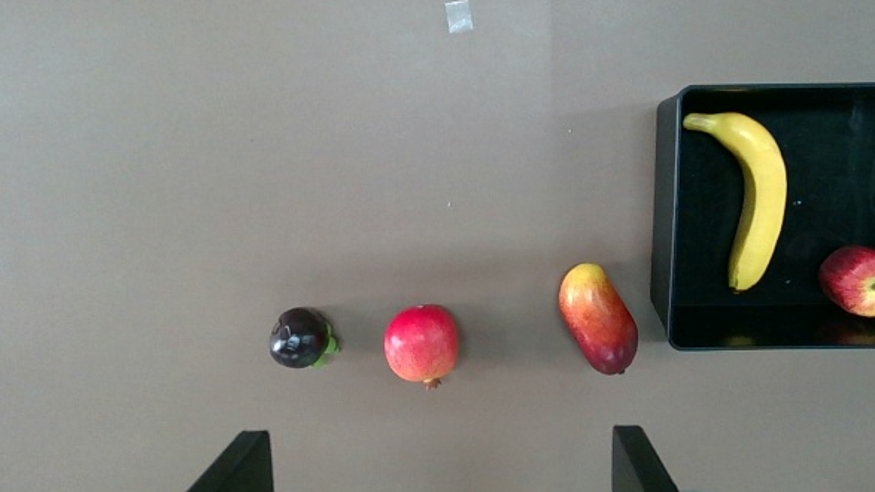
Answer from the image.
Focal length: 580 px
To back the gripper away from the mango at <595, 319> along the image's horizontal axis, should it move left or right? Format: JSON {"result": "left"}
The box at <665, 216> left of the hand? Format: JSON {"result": false}
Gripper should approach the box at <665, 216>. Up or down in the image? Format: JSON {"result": "up"}
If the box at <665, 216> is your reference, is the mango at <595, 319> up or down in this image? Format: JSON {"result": "down"}
